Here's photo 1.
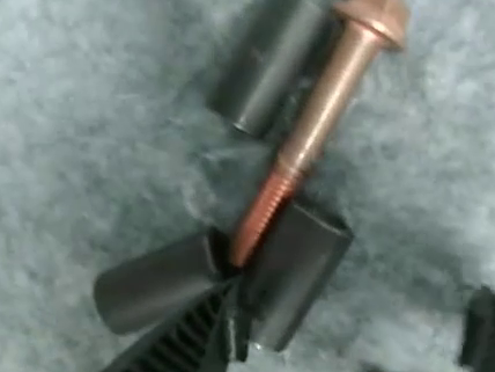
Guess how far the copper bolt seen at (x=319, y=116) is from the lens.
11.7 centimeters

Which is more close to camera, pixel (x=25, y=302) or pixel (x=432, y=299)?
Pixel (x=432, y=299)

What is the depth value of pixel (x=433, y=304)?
11.9 centimeters

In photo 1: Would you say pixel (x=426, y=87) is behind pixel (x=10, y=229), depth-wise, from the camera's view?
No

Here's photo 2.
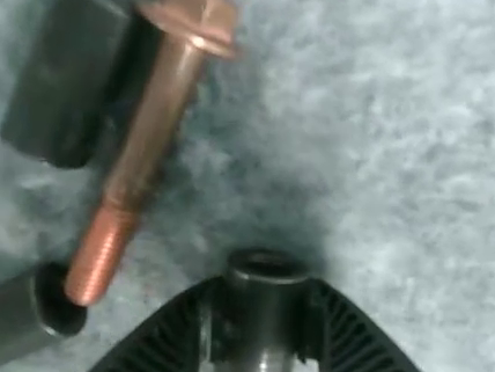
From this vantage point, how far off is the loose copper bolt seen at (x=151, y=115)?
11.5 centimeters

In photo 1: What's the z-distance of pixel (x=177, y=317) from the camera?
10.7 centimeters

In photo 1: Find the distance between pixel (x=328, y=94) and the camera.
11.7 centimeters

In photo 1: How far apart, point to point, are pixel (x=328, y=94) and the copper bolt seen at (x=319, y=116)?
0.5 centimeters

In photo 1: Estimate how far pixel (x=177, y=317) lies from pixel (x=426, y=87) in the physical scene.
7.7 centimeters

